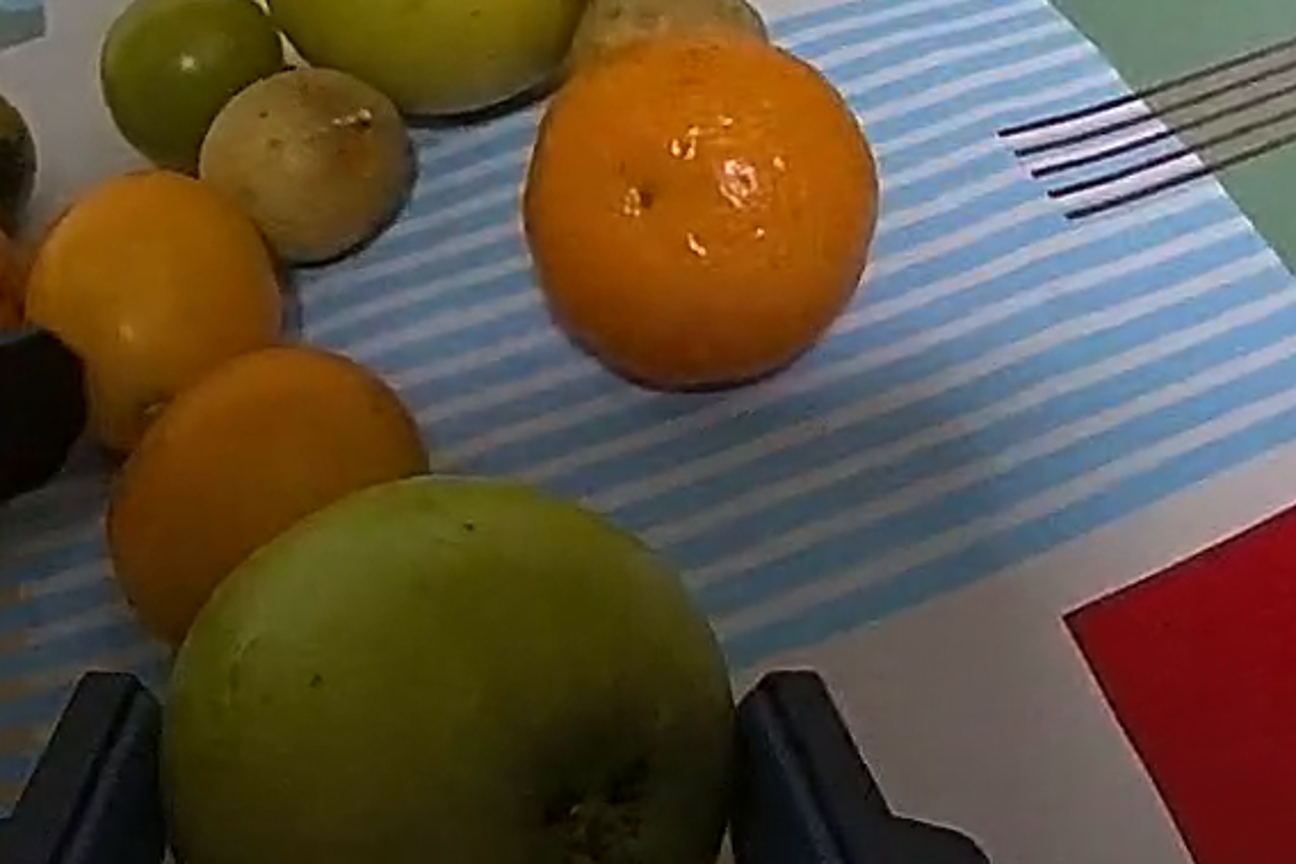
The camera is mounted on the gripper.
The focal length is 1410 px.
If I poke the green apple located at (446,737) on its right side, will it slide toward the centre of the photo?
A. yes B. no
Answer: B. no
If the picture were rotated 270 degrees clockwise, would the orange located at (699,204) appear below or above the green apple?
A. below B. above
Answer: B. above
